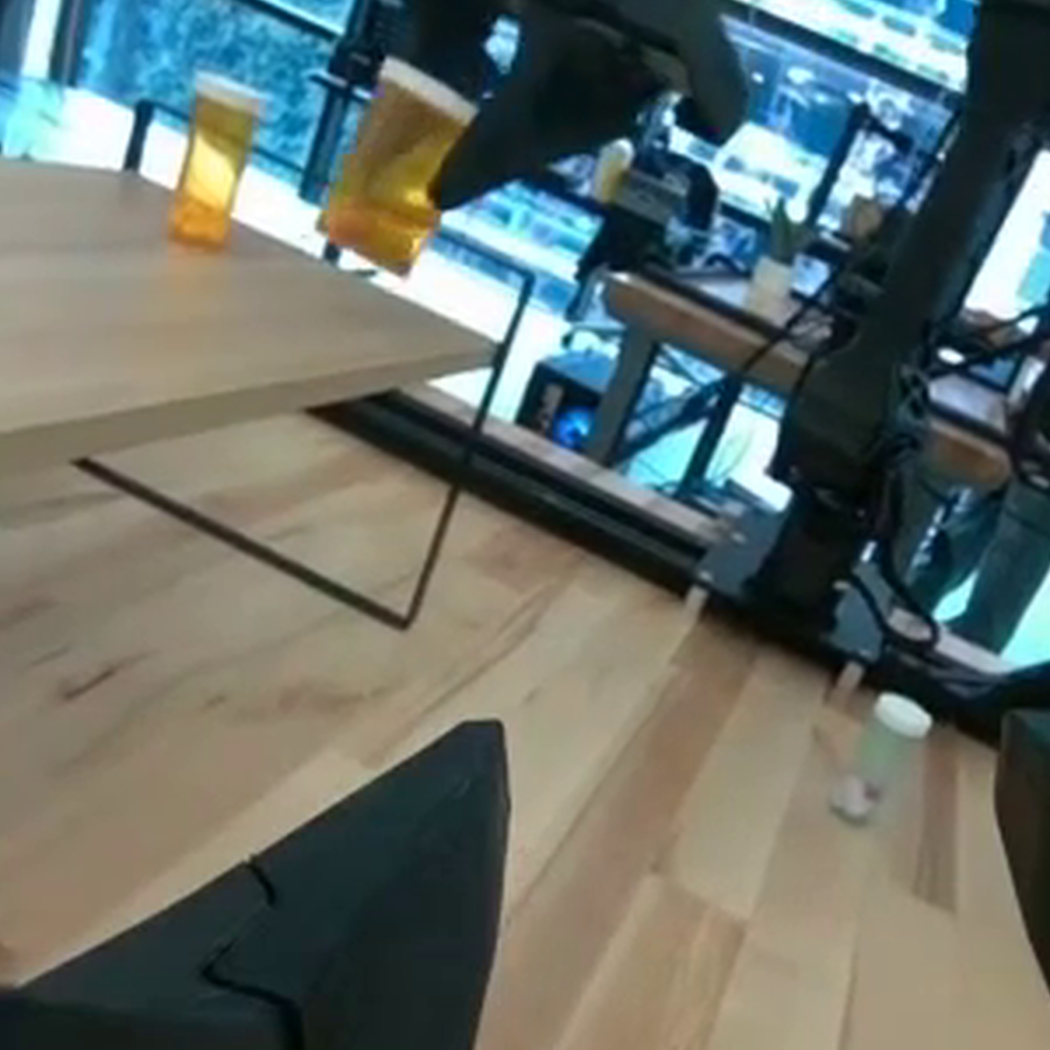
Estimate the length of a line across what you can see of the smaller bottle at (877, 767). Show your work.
True size ≈ 6.7 cm
Edge pixels: (850, 821), (910, 702)
Size in the image = sqrt((910 - 850)^2 + (821 - 702)^2) = 133 px
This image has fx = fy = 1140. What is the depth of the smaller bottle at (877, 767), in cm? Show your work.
Depth = focal length * true size / size in the image = 1140 * 6.7 / 133 = 57.4 cm
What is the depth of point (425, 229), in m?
0.412
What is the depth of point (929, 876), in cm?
53.2
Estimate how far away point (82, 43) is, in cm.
442.5
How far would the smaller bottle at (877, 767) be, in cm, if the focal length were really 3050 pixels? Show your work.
Depth = focal length * true size / size in the image = 3050 * 6.7 / 133 = 153.6 cm
